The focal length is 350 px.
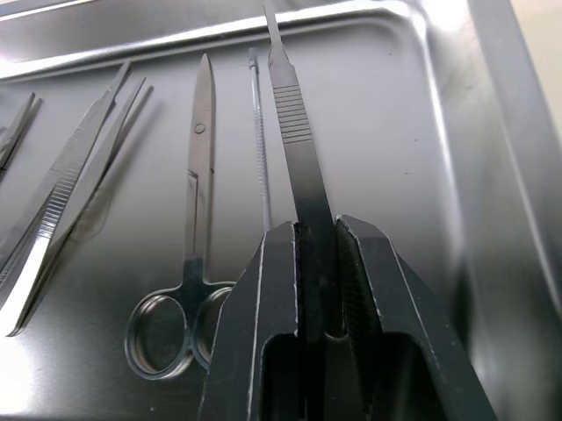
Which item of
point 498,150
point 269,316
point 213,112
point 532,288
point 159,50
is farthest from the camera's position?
point 159,50

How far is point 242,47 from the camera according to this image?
14.7cm

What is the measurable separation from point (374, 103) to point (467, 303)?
0.070 metres

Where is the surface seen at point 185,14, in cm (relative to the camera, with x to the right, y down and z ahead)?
(-4.6, -9.3, 16.4)

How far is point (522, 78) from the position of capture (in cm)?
10.6

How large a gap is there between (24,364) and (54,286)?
0.081ft

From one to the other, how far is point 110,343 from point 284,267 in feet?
0.230

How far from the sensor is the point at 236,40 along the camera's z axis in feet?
0.487

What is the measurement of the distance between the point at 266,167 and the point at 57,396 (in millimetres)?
93

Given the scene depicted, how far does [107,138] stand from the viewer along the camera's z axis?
14.0 centimetres

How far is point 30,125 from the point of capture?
0.165m

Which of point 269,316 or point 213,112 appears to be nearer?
point 269,316

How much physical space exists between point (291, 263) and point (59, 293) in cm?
9.2

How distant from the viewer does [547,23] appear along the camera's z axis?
0.371ft

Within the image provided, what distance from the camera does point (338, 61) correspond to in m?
0.132

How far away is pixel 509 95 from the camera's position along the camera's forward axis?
0.351 ft

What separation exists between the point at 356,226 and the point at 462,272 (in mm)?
39

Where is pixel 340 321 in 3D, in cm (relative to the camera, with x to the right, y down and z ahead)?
(1.5, 2.8, 8.5)

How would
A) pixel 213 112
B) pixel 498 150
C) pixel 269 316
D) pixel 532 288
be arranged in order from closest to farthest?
pixel 269 316 → pixel 532 288 → pixel 498 150 → pixel 213 112

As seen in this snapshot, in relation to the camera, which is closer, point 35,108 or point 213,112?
point 213,112

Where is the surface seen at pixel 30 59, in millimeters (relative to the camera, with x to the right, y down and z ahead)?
(-132, -79, 179)

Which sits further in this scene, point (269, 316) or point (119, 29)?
point (119, 29)

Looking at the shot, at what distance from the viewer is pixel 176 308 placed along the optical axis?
10.9cm
